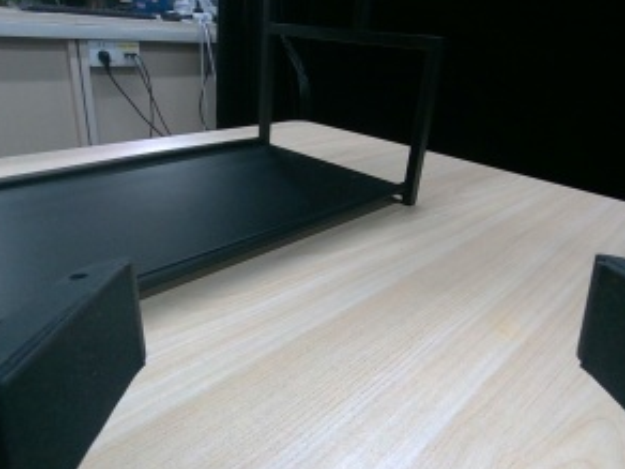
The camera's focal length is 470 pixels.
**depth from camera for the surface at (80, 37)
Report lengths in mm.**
1461 mm

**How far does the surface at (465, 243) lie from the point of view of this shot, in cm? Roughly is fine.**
34 cm

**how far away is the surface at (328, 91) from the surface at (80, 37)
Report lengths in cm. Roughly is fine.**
79 cm

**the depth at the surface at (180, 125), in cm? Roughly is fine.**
180 cm

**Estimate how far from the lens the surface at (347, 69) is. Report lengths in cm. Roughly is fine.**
138 cm

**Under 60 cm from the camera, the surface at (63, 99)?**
no

